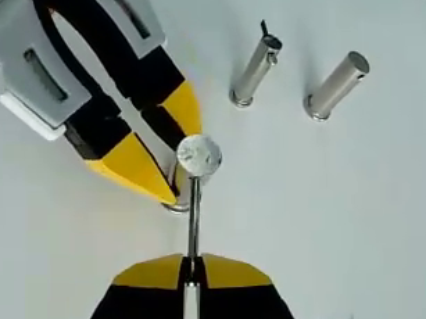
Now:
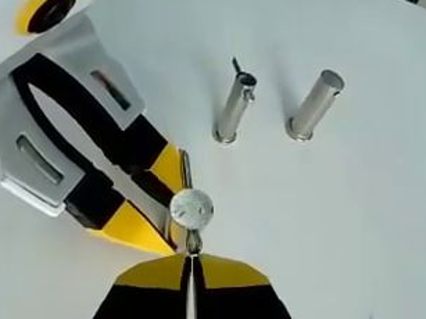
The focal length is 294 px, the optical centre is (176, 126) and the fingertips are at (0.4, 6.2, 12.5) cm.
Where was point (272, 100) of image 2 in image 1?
[294, 74]
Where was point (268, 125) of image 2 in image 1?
[286, 97]
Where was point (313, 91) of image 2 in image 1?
[337, 69]
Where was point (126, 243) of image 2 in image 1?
[127, 181]
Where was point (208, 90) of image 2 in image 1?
[231, 52]
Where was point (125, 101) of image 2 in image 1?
[145, 31]
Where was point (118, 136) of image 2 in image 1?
[133, 65]
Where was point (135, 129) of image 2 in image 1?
[152, 60]
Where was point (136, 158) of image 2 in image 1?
[149, 94]
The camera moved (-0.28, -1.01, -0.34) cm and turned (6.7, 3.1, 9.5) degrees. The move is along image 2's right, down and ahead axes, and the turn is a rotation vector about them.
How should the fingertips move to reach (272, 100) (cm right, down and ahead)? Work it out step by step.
Same point in image 1: (294, 74)
Lens distortion: too large to triangulate
Depth ≈ 25.6 cm
Right of the camera ≈ 8.7 cm
Down from the camera ≈ -2.4 cm
Offset = (right, down, depth) - fingertips = (8.7, -2.4, 25.6) - (0.4, 6.2, 12.5) = (8.3, -8.6, 13.1) cm
Between the fingers? no
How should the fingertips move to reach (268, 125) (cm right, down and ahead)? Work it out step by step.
Same point in image 1: (286, 97)
Lens distortion: too large to triangulate
Depth ≈ 23.9 cm
Right of the camera ≈ 7.7 cm
Down from the camera ≈ -0.1 cm
Offset = (right, down, depth) - fingertips = (7.7, -0.1, 23.9) - (0.4, 6.2, 12.5) = (7.3, -6.3, 11.4) cm
Between the fingers? no
